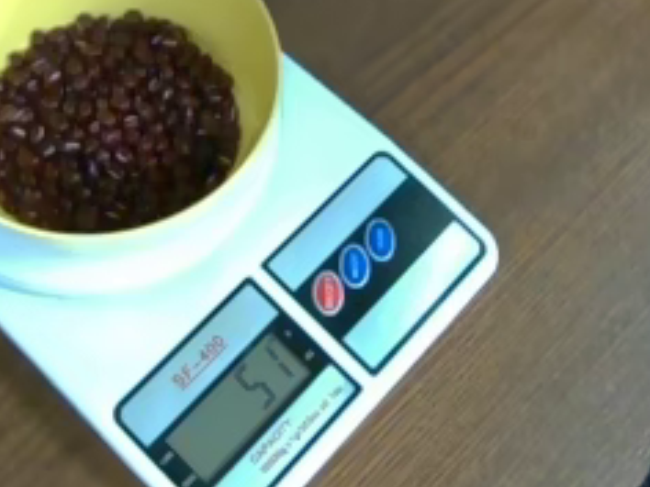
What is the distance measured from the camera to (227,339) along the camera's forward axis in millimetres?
314

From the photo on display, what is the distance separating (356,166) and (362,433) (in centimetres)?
9.8

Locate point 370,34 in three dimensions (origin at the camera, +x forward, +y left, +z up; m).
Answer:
(0.393, -0.019, 0.093)

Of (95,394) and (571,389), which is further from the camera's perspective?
(571,389)

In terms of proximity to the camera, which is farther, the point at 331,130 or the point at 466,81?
the point at 466,81

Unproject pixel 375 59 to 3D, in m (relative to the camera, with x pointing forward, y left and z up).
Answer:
(0.389, -0.021, 0.080)

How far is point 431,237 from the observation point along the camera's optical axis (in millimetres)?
341

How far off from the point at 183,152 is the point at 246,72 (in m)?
0.036

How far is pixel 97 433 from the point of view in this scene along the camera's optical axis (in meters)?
0.299

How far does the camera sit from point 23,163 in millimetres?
300

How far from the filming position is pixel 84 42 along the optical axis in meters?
0.318

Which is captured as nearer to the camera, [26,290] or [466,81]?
[26,290]

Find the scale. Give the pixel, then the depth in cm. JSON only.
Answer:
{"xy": [422, 268], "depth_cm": 33.7}

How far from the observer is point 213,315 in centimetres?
31.5

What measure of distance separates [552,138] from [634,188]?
3.8cm

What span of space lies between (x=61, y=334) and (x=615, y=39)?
0.891 ft

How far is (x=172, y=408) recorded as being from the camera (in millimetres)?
303

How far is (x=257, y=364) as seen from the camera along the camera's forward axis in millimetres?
313
